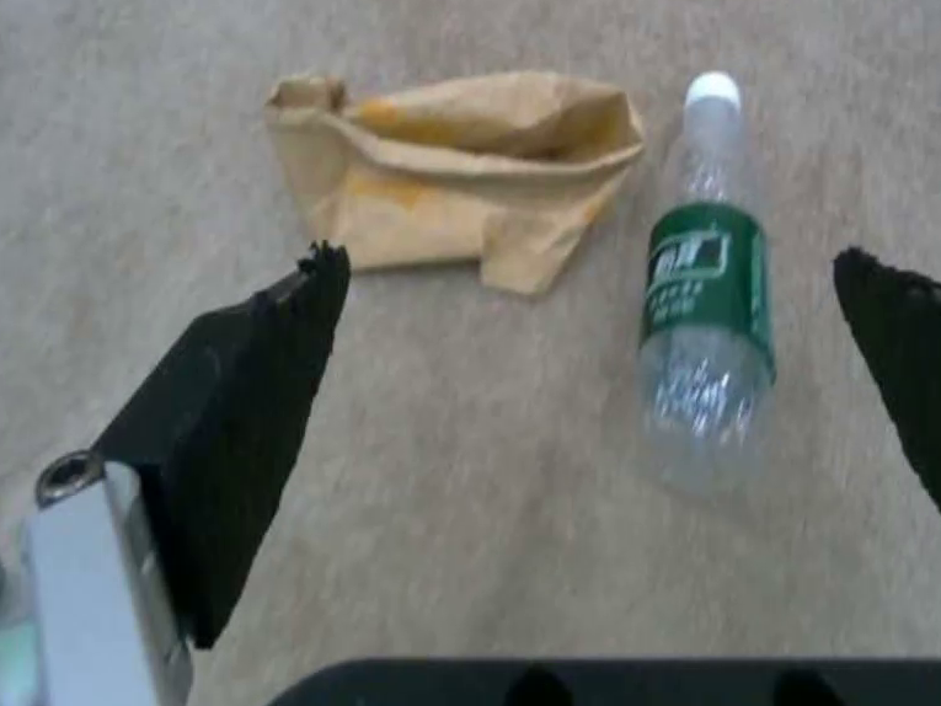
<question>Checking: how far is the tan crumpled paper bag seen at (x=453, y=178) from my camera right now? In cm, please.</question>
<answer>approx. 31.1 cm</answer>
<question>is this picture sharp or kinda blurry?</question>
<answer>it's pretty soft and blurry, so the fine details are hard to make out.</answer>
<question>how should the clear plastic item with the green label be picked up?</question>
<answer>grip it gently around the middle so the thin plastic doesn't get crushed.</answer>
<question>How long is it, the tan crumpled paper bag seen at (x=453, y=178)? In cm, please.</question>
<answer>approx. 17.2 cm</answer>
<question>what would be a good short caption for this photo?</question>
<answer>gripper over a bottle and paper bag</answer>
